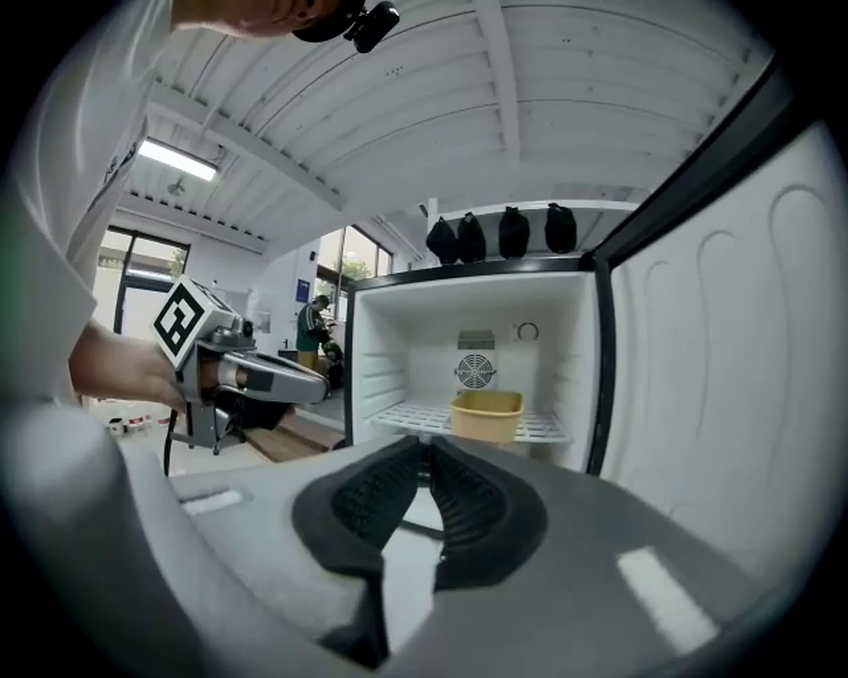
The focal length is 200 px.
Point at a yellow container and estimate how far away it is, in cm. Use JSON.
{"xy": [488, 415], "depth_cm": 26.5}
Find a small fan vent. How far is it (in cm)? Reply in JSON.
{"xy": [477, 370], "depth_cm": 45.9}
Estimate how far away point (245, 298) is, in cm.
230.7
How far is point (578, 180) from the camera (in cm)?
129.9
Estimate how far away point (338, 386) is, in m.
3.532
